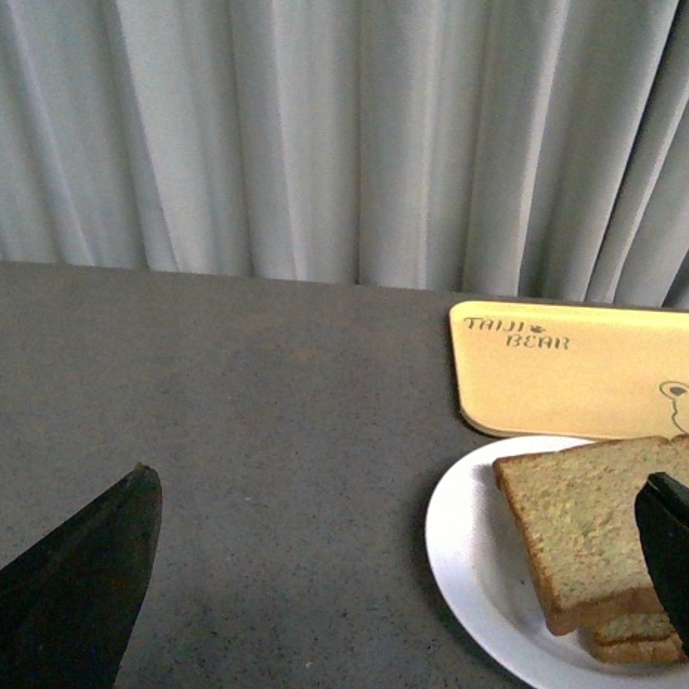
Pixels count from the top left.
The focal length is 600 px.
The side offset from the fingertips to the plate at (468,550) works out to 6.9 cm right.
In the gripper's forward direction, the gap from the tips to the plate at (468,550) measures 17.8 cm.
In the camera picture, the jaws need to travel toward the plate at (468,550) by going down.
